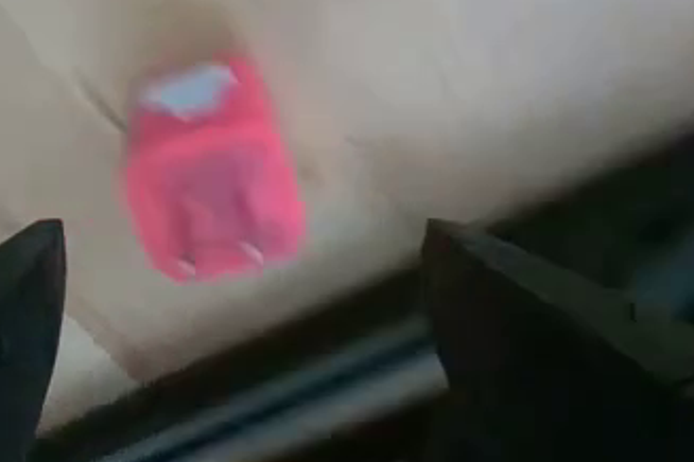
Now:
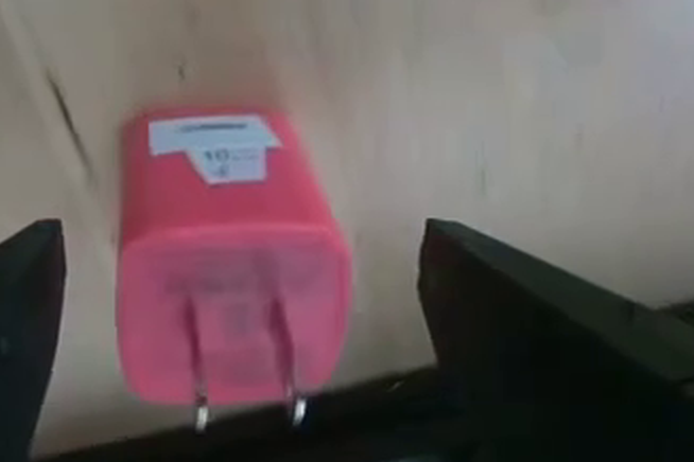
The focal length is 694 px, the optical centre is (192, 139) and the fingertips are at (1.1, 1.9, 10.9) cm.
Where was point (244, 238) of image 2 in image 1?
[199, 148]
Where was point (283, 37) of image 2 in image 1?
[229, 3]
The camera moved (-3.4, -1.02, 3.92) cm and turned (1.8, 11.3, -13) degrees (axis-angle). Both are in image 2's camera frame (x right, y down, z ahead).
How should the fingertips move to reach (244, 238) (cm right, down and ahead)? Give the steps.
Match in image 1: (199, 148)
Lens distortion: small
Corrected for the turn = (199, 148) rotated by (-1.8, -11.3, 13) degrees = (57, 156)
Disparity in x = 57 - 244 = -187 px
Pixels from centre = 57 - 192 = -135 px
Depth = (focal length * move right - pixels from centre * move ahead) / disparity = (694 * (-3.4) - (-135) * 3.92) / (-187) = (-2359.6 - (-529.2)) / (-187) = -1830.4 / (-187) = 9.8 cm
Right of the camera = (x - centre x) * depth / focal length = (244 - 192) * 9.8 / 694 = 0.7 cm
Down from the camera = (y - centre y) * depth / focal length = (238 - 139) * 9.8 / 694 = 1.4 cm
From the fingertips = (right, down, depth) - fingertips = (0.7, 1.4, 9.8) - (1.1, 1.9, 10.9) = (-0.4, -0.5, -1.1) cm
Between the fingers? yes
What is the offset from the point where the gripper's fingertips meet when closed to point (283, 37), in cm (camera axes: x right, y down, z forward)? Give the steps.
Match in image 1: (229, 3)
Lens distortion: small
Corrected for the turn = (229, 3) rotated by (-1.8, -11.3, 13) degrees = (120, 21)
Disparity in x = 120 - 283 = -163 px
Pixels from centre = 120 - 192 = -72 px
Depth = (focal length * move right - pixels from centre * move ahead) / disparity = (694 * (-3.4) - (-72) * 3.92) / (-163) = (-2359.6 - (-282.24)) / (-163) = -2077.36 / (-163) = 12.7 cm
Right of the camera = (x - centre x) * depth / focal length = (283 - 192) * 12.7 / 694 = 1.7 cm
Down from the camera = (y - centre y) * depth / focal length = (37 - 139) * 12.7 / 694 = -1.9 cm
From the fingertips = (right, down, depth) - fingertips = (1.7, -1.9, 12.7) - (1.1, 1.9, 10.9) = (0.6, -3.8, 1.8) cm
Between the fingers? no
